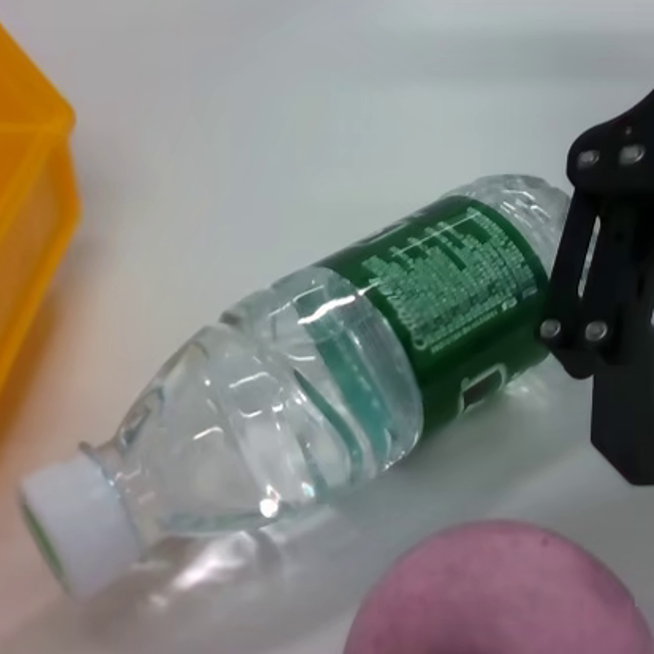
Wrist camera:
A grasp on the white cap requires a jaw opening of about 0.9 inches.
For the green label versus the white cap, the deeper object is the green label.
